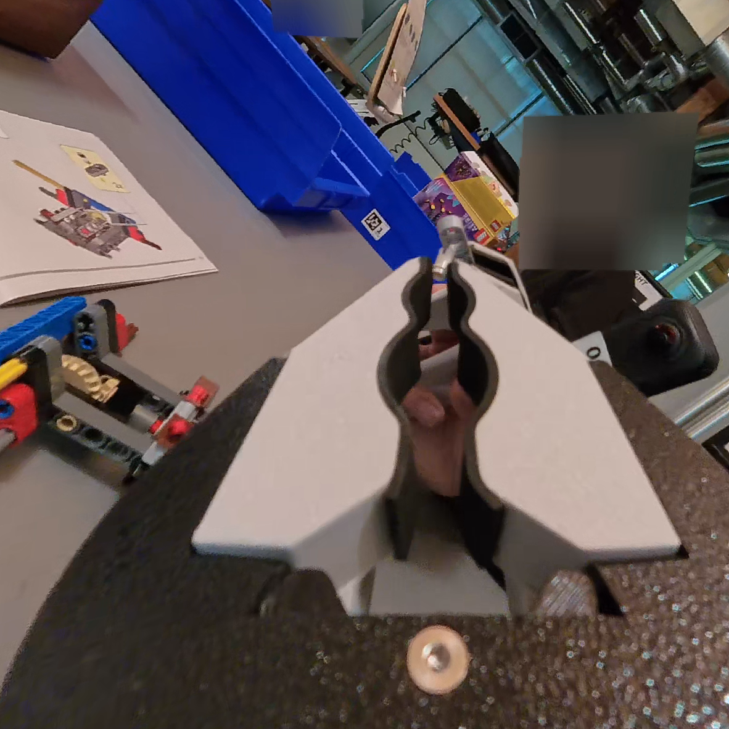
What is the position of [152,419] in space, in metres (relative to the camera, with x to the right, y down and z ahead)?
(-0.069, 0.017, 0.184)

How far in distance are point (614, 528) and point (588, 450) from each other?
14mm

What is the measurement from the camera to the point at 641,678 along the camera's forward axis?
0.158 feet

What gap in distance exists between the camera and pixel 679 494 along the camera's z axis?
2.62 inches

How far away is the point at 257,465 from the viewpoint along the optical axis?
0.08 meters

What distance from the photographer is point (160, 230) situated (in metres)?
0.29

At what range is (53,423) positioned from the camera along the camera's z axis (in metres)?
0.16

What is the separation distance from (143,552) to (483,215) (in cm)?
75.9

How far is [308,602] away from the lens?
0.06m

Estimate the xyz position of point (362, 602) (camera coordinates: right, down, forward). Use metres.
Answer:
(0.003, 0.098, 0.221)

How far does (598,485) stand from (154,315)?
22.2 centimetres

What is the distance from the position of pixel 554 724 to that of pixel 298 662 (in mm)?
25

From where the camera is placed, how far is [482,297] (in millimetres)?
112

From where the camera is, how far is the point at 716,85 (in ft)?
10.36

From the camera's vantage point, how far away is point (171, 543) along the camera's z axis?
7.2 cm

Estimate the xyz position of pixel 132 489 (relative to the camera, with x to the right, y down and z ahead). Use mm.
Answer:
(-32, 17, 80)
